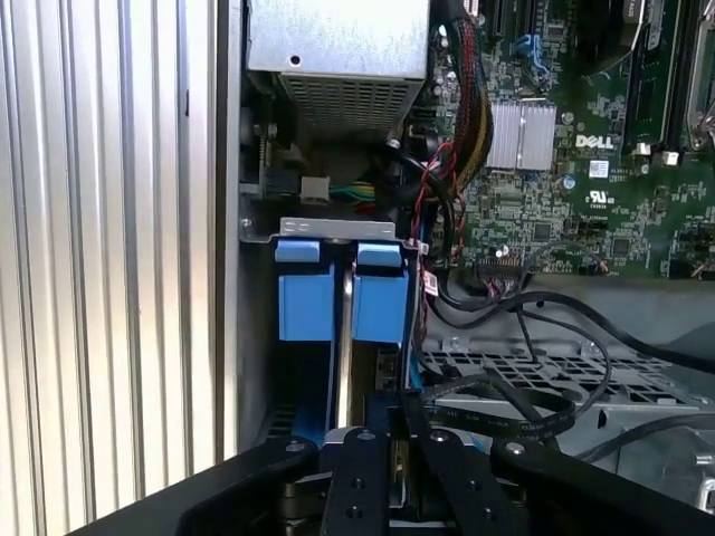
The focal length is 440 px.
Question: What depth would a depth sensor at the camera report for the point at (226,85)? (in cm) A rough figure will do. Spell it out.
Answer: fifteen centimetres

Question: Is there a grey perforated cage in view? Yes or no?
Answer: yes

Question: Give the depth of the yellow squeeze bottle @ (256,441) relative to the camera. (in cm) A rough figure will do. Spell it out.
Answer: not found

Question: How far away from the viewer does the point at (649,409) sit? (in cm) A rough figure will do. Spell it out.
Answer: twenty-four centimetres

